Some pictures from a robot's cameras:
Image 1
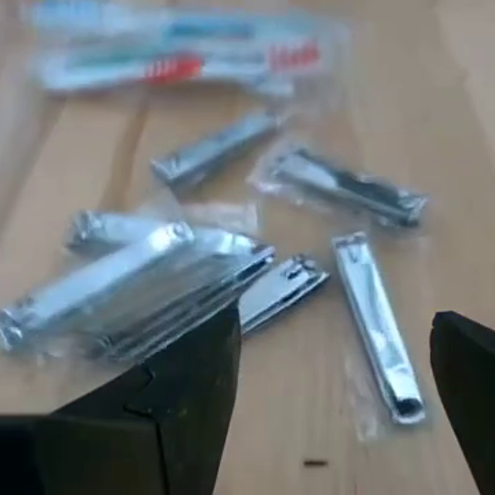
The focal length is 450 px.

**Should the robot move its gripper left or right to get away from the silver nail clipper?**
left

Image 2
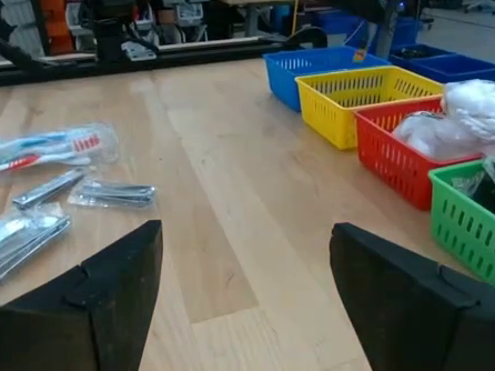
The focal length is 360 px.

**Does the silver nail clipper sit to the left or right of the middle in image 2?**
left

